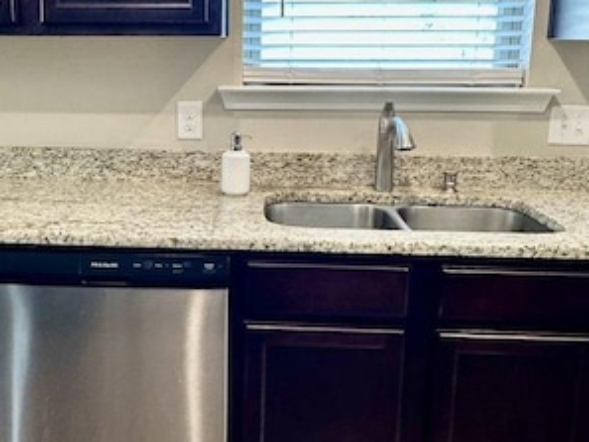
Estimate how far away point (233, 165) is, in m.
2.395
